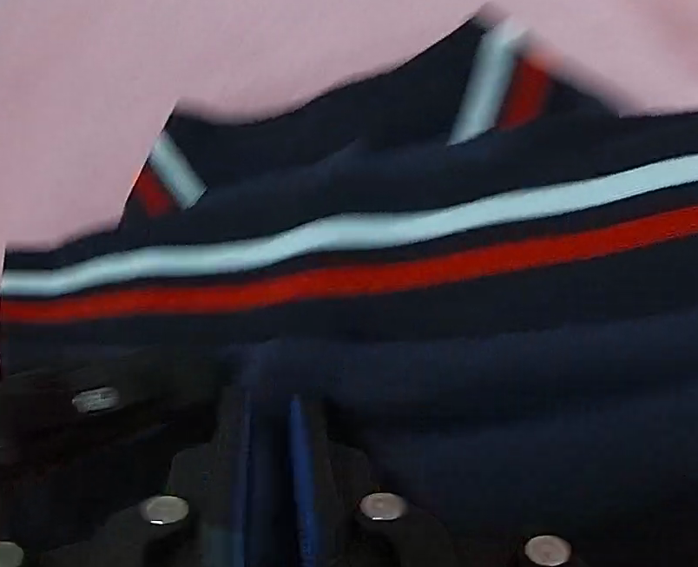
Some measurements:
Query: How far from the camera would you say pixel [623, 203] is?
A) 12.1 cm B) 5.6 cm
Result: A)
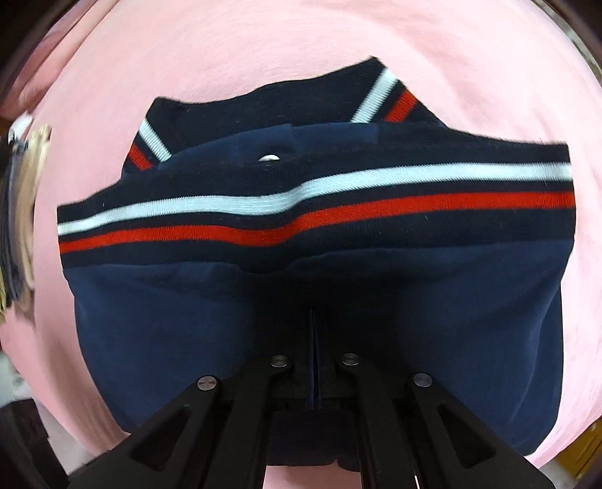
Query: How far from the camera would you say pixel [138, 287] is?
A) 11.8 cm B) 19.6 cm C) 7.1 cm
Result: A)
